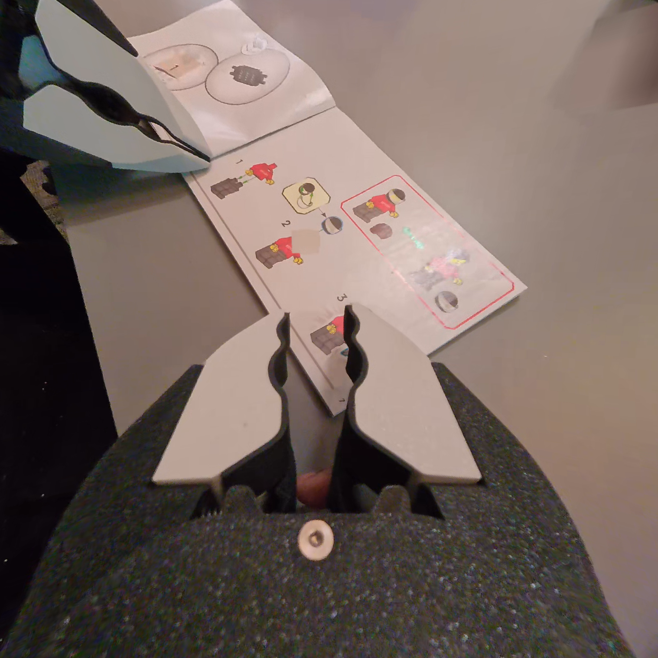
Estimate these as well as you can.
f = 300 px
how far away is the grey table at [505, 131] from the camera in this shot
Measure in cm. 22.4 cm.
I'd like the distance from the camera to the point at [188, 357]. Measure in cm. 15.5 cm or so.
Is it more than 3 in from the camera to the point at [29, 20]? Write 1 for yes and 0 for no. 1
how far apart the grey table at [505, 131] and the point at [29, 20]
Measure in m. Best guess: 0.286 m.
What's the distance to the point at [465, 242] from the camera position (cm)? Roughly 18.4 cm.
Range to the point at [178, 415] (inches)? It's roughly 3.0 in from the lens.
